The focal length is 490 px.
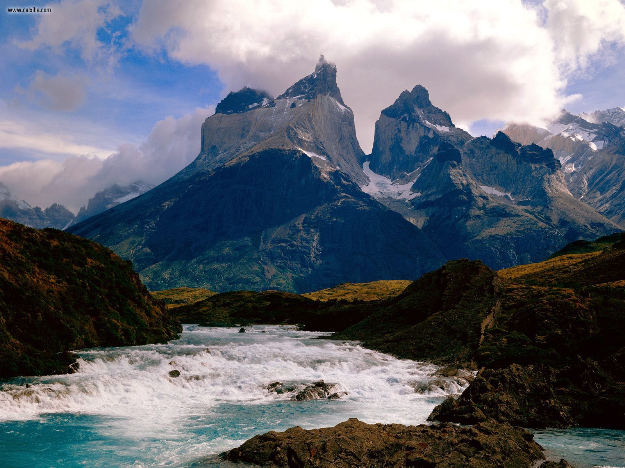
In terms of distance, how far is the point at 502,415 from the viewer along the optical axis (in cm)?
3759

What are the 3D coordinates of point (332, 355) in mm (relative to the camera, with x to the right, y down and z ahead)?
(2849, 17179, 69562)

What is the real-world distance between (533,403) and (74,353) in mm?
46294

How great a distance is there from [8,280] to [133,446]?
1371 inches

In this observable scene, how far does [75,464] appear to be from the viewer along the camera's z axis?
98.2ft

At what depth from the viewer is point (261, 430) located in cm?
3741

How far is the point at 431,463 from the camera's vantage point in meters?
25.9

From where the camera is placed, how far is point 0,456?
98.6 feet

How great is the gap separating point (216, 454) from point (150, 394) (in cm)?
2031

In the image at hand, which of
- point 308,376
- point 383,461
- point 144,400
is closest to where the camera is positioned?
point 383,461

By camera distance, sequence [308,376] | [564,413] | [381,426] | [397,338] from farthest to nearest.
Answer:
[397,338] > [308,376] > [564,413] > [381,426]

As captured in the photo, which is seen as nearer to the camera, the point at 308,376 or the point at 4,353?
the point at 4,353

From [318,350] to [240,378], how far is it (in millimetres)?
20639

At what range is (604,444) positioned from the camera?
32906 millimetres

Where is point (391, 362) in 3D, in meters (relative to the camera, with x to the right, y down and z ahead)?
(10.44, 17.04, 64.81)

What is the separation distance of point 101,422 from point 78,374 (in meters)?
12.3

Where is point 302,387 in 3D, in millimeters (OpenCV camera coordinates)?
(-1004, 16118, 51500)

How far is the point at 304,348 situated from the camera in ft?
250

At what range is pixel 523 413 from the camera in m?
38.3

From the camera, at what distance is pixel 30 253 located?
66.7 metres

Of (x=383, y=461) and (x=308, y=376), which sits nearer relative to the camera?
(x=383, y=461)

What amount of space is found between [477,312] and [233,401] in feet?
141
